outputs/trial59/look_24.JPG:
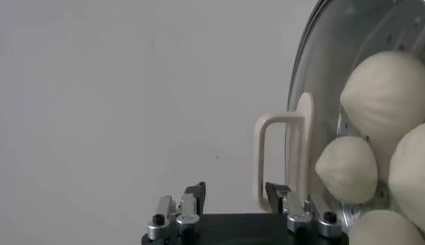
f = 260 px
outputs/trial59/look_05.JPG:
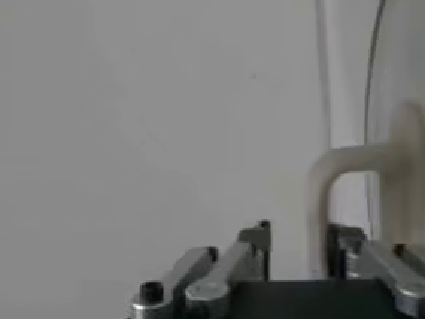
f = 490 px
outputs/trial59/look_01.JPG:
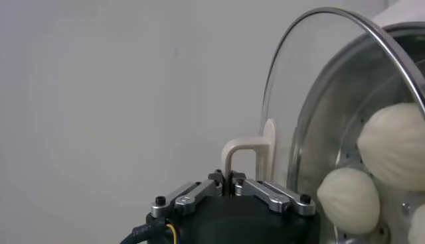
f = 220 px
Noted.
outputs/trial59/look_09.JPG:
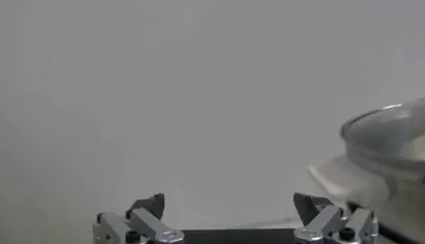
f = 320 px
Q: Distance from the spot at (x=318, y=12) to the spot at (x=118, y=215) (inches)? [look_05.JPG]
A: approximately 11.2 inches
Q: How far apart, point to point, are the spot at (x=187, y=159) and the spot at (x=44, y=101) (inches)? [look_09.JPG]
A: approximately 11.5 inches
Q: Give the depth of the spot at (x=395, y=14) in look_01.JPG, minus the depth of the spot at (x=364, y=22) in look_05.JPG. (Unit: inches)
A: -5.5 inches
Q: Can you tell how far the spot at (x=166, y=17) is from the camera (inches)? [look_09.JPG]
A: approximately 22.6 inches
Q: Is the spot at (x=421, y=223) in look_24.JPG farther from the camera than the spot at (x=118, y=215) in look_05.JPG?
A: nope
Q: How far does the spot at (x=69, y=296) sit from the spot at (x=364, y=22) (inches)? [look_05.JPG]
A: approximately 16.0 inches
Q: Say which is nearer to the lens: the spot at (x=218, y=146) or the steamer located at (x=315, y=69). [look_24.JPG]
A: the steamer located at (x=315, y=69)
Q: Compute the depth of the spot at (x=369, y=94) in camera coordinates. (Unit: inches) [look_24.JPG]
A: approximately 8.2 inches
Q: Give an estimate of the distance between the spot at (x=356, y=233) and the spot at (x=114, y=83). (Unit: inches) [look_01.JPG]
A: approximately 20.3 inches
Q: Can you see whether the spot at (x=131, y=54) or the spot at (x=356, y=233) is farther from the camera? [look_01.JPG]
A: the spot at (x=131, y=54)
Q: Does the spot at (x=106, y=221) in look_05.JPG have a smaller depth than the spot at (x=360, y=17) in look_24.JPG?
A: nope
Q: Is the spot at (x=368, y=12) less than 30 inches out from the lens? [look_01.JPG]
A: yep
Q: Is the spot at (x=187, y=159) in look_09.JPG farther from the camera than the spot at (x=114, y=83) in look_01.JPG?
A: yep
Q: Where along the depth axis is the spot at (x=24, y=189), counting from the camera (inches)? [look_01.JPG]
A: approximately 20.2 inches
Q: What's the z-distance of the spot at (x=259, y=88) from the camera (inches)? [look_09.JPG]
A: approximately 23.2 inches
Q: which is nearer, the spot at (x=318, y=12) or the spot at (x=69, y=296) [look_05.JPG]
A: the spot at (x=318, y=12)
